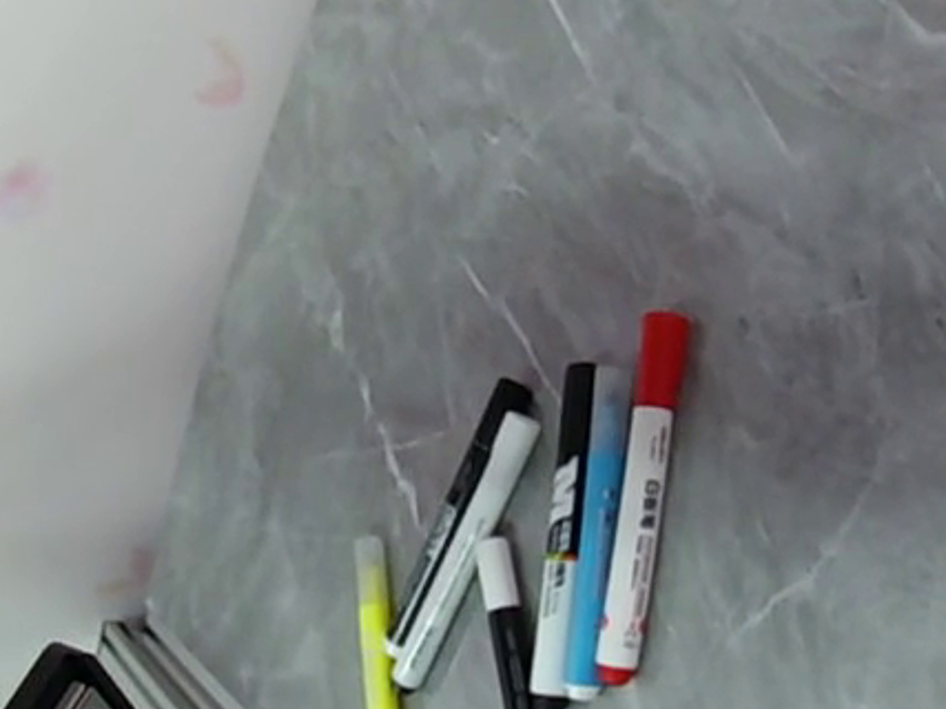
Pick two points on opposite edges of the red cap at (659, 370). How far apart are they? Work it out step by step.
Physical span ≈ 3.6 cm
Edge pixels: (655, 406), (668, 314)
Span in the image = √((668 - 655)² + (406 - 314)²) = 93 px
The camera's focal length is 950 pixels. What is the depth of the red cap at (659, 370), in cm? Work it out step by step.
Distance from the camera = focal length × physical span / span in the image = 950 × 3.6 / 93 = 36.8 cm
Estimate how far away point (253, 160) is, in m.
0.73
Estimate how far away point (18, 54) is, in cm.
60.4
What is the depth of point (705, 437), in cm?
34.8
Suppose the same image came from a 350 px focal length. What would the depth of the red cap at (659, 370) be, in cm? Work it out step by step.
Distance from the camera = focal length × physical span / span in the image = 350 × 3.6 / 93 = 13.5 cm
